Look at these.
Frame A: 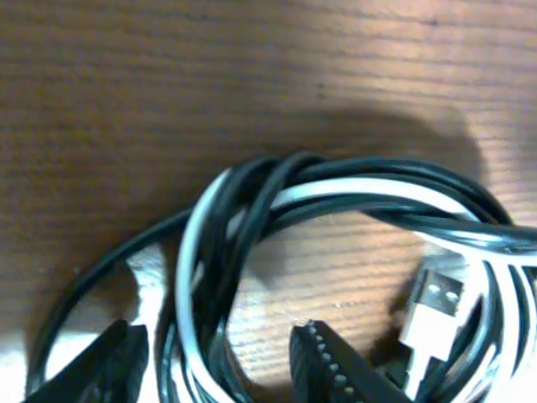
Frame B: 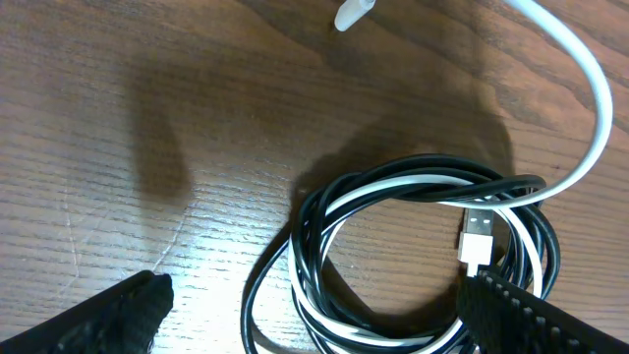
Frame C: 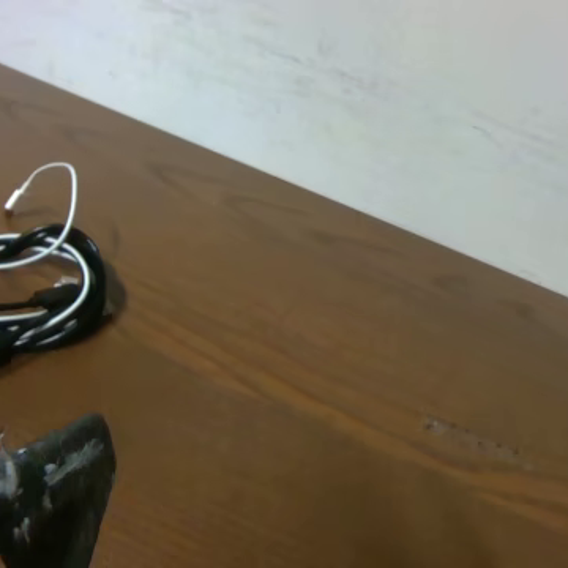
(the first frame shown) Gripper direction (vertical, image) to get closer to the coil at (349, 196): up.
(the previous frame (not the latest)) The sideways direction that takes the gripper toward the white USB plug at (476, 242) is right.
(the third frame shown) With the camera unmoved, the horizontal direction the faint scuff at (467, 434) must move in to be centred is left.
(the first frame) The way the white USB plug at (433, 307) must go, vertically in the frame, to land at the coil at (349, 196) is up.
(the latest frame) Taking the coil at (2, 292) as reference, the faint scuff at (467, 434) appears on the right side in the photo.
